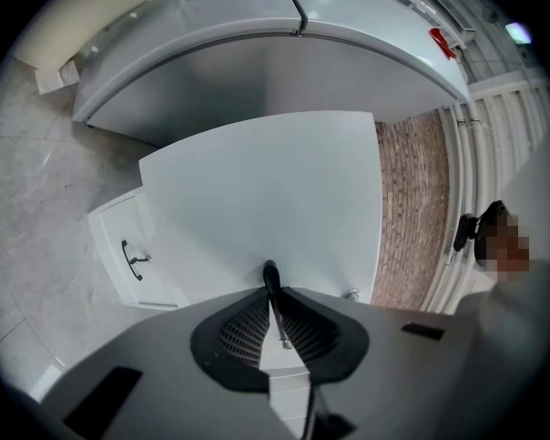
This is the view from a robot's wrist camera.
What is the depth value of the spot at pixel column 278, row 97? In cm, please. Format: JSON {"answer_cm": 42.0}
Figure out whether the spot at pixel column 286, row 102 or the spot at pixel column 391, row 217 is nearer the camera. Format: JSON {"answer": "spot at pixel column 286, row 102"}
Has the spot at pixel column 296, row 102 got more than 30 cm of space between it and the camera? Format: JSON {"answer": true}
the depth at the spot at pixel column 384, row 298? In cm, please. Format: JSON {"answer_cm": 104.6}
